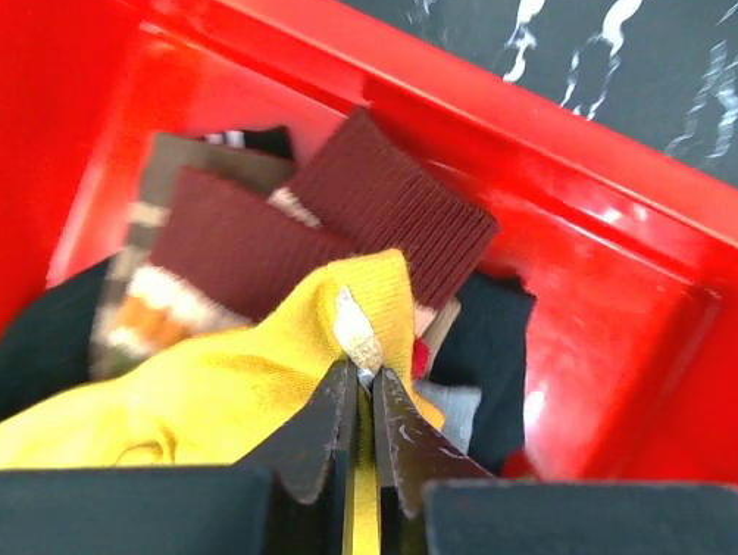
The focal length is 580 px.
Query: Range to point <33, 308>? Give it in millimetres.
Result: 236 mm.
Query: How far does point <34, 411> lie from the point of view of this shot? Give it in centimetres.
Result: 21.2 cm.
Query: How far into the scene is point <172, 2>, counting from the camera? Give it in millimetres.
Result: 191 mm.
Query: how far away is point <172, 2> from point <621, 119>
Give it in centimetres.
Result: 16.7 cm.
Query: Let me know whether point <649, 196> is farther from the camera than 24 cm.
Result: No.
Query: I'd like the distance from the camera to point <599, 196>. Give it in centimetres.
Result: 17.3 cm.
